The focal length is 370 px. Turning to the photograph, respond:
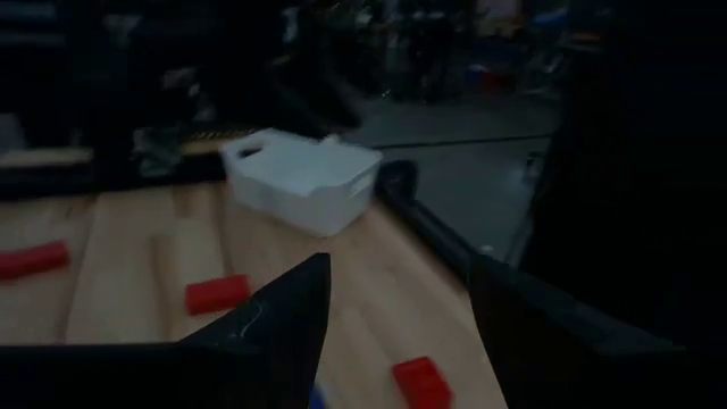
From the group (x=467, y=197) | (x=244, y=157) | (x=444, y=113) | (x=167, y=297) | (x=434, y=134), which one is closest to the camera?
(x=167, y=297)

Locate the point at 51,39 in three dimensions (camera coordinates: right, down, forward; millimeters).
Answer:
(-594, -315, 689)

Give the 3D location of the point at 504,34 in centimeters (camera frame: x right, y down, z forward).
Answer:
(180.1, -223.9, 478.1)

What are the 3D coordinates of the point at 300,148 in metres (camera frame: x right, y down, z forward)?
(-0.105, -0.092, 0.584)

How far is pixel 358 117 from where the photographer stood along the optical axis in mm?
272

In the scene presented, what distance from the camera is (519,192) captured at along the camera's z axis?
2.68m

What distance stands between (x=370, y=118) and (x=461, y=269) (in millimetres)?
3506

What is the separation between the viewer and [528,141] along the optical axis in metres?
3.75

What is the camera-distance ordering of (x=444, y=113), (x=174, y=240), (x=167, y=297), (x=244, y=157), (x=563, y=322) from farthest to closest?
(x=444, y=113)
(x=244, y=157)
(x=174, y=240)
(x=167, y=297)
(x=563, y=322)

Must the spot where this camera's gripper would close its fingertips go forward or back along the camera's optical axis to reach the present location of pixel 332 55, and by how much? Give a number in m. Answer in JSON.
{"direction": "forward", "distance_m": 0.182}

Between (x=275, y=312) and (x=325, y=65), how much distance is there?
246 mm

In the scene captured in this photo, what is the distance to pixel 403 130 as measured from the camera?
11.887 feet

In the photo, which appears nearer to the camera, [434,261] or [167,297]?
[167,297]

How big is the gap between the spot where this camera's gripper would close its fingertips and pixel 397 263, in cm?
35.1

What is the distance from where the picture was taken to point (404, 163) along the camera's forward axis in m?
0.62

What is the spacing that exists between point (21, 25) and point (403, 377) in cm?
94.5

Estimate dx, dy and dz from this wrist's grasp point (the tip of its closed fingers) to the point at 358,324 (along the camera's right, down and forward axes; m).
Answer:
(-0.019, 0.098, 0.254)

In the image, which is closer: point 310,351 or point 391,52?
point 310,351

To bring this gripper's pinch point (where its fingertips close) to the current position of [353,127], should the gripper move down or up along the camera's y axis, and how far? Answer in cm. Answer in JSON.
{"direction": "up", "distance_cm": 7.7}

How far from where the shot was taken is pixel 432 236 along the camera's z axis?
48.6cm

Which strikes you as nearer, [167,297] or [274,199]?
[167,297]

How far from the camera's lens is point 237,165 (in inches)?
19.72

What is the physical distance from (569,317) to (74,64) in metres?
0.59

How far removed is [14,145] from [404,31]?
4340 mm

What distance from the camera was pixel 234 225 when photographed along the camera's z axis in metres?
0.49

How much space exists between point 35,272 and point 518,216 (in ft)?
7.85

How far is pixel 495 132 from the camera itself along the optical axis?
151.88 inches
